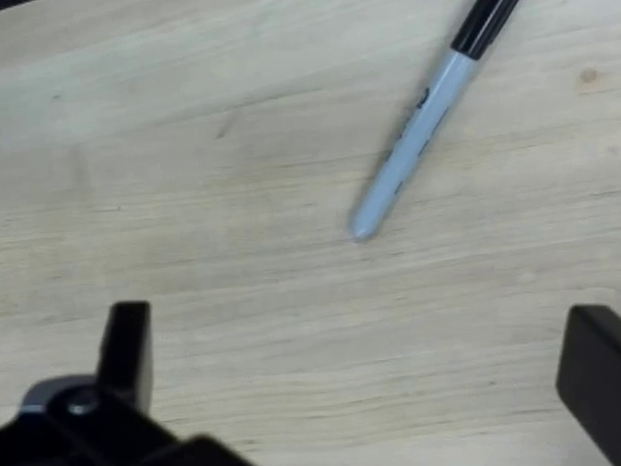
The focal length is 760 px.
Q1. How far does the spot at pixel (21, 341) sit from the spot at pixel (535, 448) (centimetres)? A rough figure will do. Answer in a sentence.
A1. The segment joining the spot at pixel (535, 448) and the spot at pixel (21, 341) has a length of 26cm.

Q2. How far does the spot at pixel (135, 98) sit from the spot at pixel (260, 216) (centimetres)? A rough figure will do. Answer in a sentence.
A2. The segment joining the spot at pixel (260, 216) and the spot at pixel (135, 98) has a length of 8cm.

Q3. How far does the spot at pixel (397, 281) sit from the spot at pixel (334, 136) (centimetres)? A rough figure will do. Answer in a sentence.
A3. The segment joining the spot at pixel (334, 136) and the spot at pixel (397, 281) has a length of 7cm.

